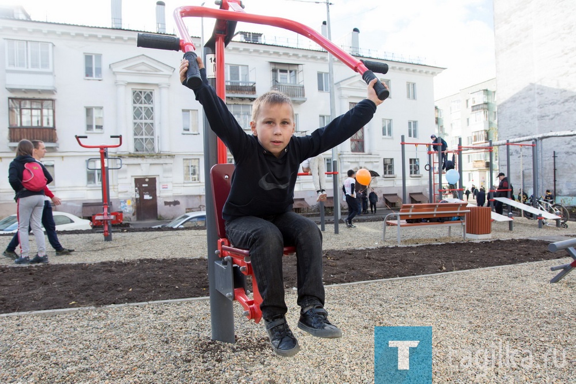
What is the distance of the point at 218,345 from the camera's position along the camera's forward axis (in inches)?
117

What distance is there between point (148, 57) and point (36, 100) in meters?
6.82

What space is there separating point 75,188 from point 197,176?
7.12m

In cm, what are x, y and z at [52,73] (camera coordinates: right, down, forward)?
(-1359, -682, 2331)

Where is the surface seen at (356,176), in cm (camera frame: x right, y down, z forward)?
(215, -50, 1272)

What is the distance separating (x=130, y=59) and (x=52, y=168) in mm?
7938

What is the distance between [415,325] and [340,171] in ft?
87.8

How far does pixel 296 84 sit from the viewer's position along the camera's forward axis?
28.8 m

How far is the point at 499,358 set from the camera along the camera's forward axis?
2.74 m

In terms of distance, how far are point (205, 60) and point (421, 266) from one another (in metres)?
4.28

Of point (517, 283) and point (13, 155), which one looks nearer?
point (517, 283)

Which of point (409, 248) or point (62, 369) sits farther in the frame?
point (409, 248)

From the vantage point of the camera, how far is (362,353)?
2.82m

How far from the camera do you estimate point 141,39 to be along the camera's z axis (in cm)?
258

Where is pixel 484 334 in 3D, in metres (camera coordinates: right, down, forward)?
(1.53, 1.11, 3.15)

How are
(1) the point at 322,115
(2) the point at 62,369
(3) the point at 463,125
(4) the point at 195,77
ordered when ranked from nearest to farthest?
(4) the point at 195,77 < (2) the point at 62,369 < (1) the point at 322,115 < (3) the point at 463,125

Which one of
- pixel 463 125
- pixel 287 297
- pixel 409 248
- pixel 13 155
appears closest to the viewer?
pixel 287 297

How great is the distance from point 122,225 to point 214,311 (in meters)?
19.7

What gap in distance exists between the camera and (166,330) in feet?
10.8

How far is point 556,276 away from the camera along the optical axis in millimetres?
4789

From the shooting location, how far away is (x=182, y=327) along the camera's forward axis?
132 inches

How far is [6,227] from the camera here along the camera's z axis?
514 inches
